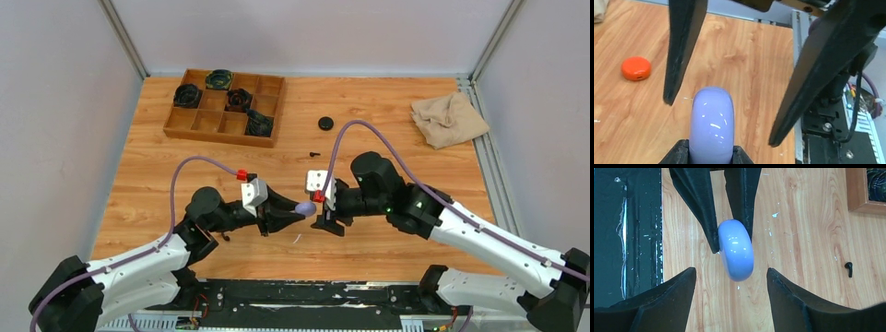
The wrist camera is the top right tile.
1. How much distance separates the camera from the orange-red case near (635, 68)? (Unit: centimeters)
46.6 centimeters
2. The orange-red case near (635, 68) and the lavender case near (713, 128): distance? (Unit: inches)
14.6 inches
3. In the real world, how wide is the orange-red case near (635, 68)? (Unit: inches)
1.9 inches
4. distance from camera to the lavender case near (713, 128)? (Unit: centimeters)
12.6 centimeters
